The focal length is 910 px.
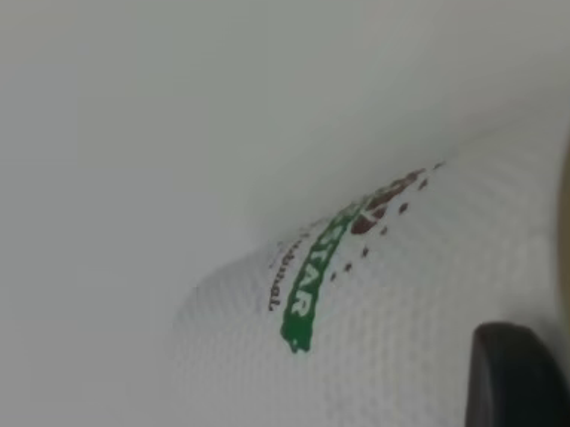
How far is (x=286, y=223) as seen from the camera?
271mm

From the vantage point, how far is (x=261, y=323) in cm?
18.4

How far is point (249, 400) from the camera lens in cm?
18.6

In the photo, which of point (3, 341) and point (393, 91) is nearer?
point (393, 91)

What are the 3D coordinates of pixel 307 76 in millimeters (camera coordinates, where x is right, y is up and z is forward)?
(6, 40, 263)

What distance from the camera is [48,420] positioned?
0.355 m

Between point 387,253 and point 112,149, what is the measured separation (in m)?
0.183

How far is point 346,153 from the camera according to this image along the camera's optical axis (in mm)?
256

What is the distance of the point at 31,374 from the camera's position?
14.17 inches

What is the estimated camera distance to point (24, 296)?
0.359 metres

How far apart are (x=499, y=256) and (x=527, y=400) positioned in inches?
1.57

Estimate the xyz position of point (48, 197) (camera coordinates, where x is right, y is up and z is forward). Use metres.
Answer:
(-0.090, 0.006, 0.347)

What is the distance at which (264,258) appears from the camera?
7.87 inches

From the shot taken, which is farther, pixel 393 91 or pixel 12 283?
pixel 12 283

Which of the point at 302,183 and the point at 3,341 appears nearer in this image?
the point at 302,183

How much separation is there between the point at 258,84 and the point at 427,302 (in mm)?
142

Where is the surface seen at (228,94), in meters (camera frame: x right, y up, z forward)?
(-0.018, 0.037, 0.284)

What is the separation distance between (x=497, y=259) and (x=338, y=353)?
38 millimetres

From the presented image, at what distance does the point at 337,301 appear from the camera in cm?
16.5

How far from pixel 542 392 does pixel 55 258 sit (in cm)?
26.8

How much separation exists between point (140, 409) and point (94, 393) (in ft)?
0.083

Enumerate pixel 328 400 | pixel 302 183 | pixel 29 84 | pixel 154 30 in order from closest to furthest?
pixel 328 400 < pixel 302 183 < pixel 154 30 < pixel 29 84

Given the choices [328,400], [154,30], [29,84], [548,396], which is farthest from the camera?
[29,84]
